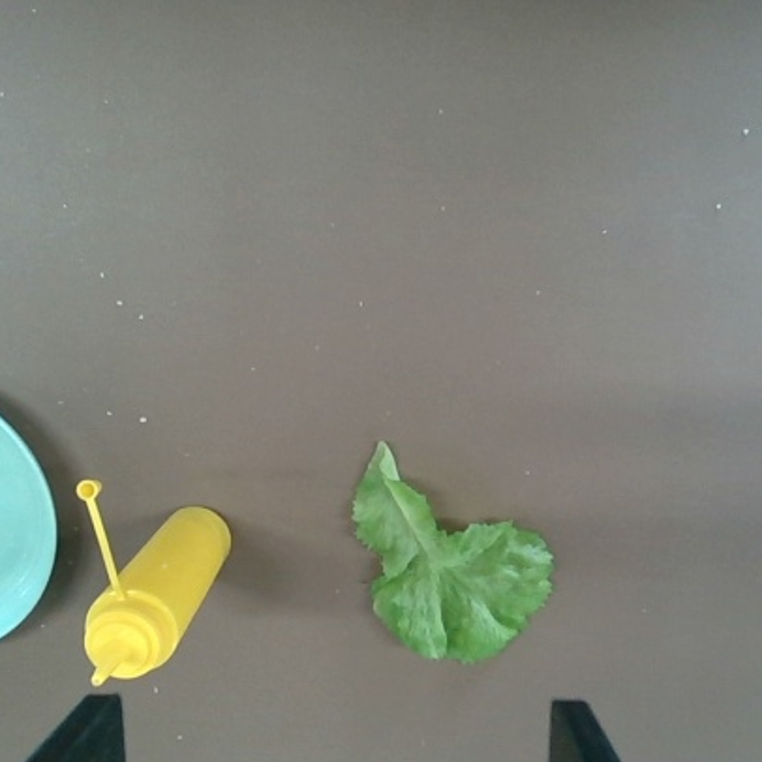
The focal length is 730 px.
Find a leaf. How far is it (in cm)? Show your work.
Pixel: (453, 571)
Endpoints: (351, 517), (526, 623)
Span in the image = √((526 - 351)² + (623 - 517)²) = 205 px
Real span ≈ 14.6 cm
Distance from the camera = focal length · real span / span in the image = 730 · 14.6 / 205 = 52.0 cm
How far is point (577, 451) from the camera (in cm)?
49.1
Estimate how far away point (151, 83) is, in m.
0.436
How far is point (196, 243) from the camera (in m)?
0.458
